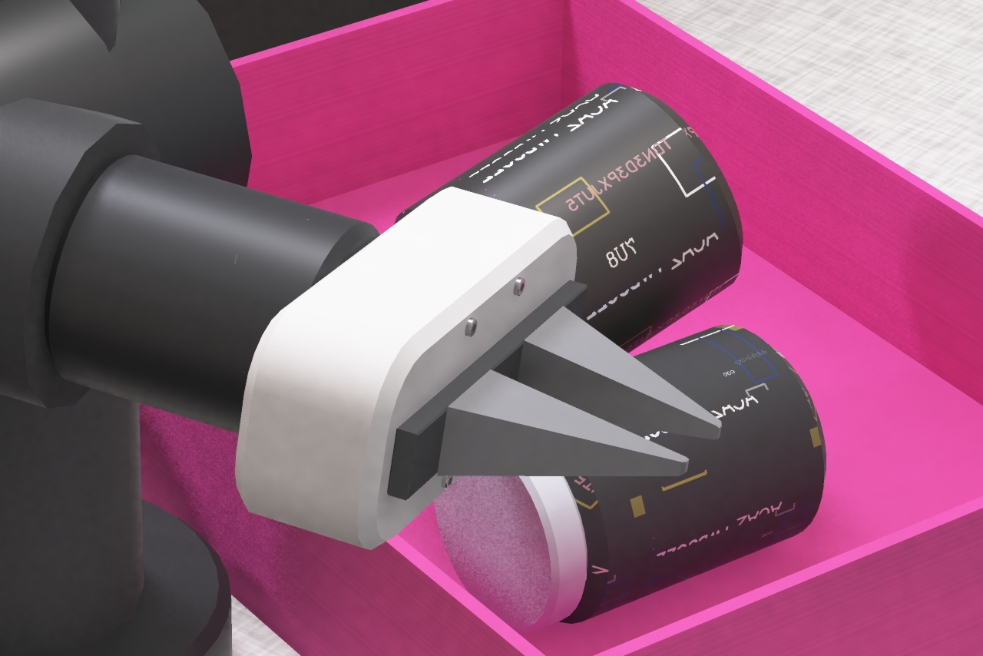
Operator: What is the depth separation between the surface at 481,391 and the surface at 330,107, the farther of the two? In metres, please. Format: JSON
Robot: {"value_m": 0.58}
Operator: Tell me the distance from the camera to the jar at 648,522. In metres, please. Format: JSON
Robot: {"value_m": 1.41}
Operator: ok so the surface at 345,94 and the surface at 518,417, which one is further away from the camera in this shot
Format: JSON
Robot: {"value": "surface at 345,94"}
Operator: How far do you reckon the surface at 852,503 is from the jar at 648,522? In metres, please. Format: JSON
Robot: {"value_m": 0.13}
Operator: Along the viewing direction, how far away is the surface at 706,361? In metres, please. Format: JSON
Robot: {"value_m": 1.45}
